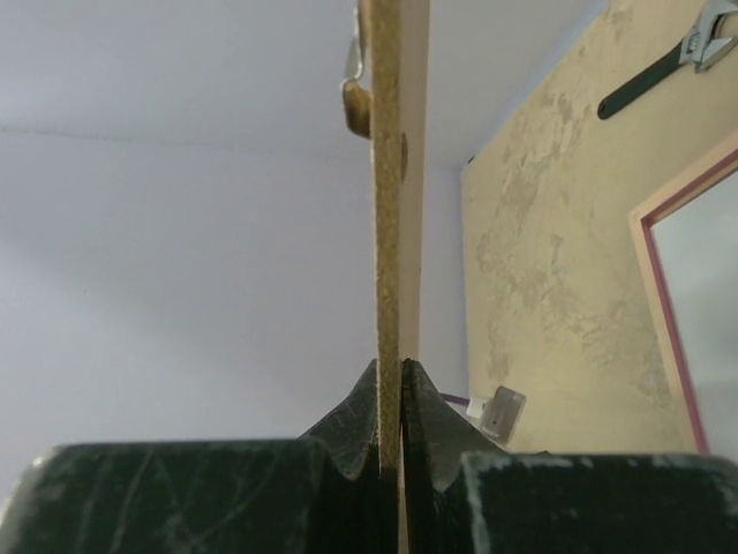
1. Does the surface at (305, 254) fall at a range of less than 200 centimetres from the camera? True or false?
True.
2. What's the range from the camera to the surface at (441, 241)? Roughly is fine. Write numbers in words.
One hundred two centimetres.
3. The surface at (248, 457) or the surface at (197, 216): which one is nearer the camera?
The surface at (248, 457).
4. The surface at (596, 391) — depth? Roughly is fine. Write numbers in words.
Fifty-six centimetres.
5. What depth does the camera see the surface at (457, 133) at? Roughly is fine. Write numbers in words.
Ninety-one centimetres.
6. In this picture, how far from the camera is the surface at (308, 274)? Roughly is fine. Write numbers in words.
Ninety-seven centimetres.
7. Kindly provide the distance between the surface at (197, 216) and the surface at (441, 241). Roughly is fine. Write numbers in words.
Forty-seven centimetres.
